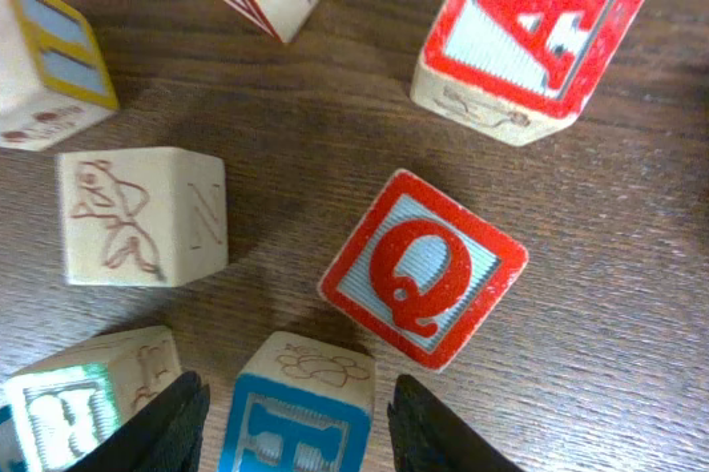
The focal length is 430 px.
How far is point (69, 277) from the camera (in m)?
0.10
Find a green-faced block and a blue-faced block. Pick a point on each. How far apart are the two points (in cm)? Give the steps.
Green-faced block: at (92, 407), depth ≈ 10.1 cm
Blue-faced block: at (302, 432), depth ≈ 9.0 cm
Gap across the image ≈ 5.0 cm
Depth gap = 10.1 - 9.0 = 1.1 cm
Distance = √(gap across the image² + depth gap²) = √(5.0² + 1.1²) = 5.1 cm
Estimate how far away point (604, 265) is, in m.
0.10
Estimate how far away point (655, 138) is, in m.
0.10
